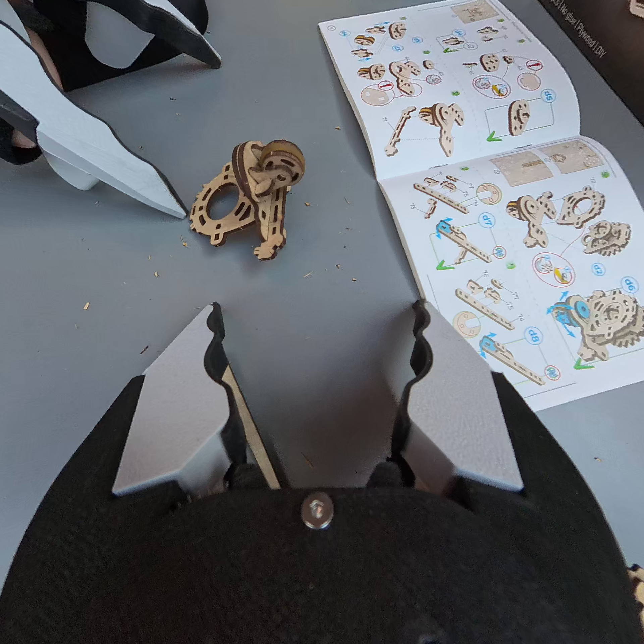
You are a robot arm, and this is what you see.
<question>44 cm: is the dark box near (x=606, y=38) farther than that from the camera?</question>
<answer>Nope</answer>
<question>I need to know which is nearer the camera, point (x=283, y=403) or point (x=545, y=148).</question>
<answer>Point (x=283, y=403)</answer>
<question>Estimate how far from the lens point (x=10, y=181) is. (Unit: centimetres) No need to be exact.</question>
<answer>Approximately 17 cm</answer>
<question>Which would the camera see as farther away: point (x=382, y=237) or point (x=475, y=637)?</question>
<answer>Point (x=382, y=237)</answer>
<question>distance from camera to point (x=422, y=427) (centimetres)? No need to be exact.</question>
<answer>Approximately 7 cm</answer>
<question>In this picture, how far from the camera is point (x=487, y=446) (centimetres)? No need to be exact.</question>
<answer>Approximately 6 cm</answer>
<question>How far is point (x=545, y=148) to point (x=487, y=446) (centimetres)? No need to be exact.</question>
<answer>Approximately 21 cm</answer>
